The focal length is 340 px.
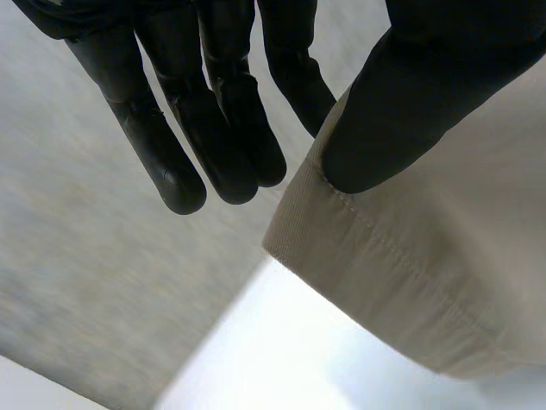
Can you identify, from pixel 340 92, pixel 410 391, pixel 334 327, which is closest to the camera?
pixel 410 391

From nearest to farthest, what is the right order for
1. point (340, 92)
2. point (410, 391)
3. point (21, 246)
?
point (410, 391) → point (21, 246) → point (340, 92)

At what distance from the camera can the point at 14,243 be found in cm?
63.8

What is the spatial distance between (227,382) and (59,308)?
363mm

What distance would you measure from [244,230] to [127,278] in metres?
0.269

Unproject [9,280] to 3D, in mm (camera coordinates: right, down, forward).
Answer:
(-501, 144, 639)

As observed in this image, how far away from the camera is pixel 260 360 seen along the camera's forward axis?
602 mm

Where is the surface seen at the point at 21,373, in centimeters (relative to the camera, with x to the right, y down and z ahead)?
(-46.7, 31.3, 62.5)

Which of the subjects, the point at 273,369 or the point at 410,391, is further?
the point at 273,369

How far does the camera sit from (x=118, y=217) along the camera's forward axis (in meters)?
0.695

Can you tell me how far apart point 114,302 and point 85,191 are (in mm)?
236

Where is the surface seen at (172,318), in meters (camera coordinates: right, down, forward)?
(-0.220, 0.251, 0.742)

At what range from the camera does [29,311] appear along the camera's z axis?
65.3 cm

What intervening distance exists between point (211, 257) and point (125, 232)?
0.620 feet

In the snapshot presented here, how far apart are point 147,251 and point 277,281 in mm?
289

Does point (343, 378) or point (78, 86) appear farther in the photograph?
point (78, 86)

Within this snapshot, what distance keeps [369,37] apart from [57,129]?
75.1 cm

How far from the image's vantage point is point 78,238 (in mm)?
673

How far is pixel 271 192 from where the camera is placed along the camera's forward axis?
0.801 meters

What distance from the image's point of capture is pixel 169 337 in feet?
2.430

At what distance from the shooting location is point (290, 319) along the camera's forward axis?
0.617 meters

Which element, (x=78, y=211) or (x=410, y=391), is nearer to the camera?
(x=410, y=391)

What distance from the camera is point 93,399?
27.44 inches
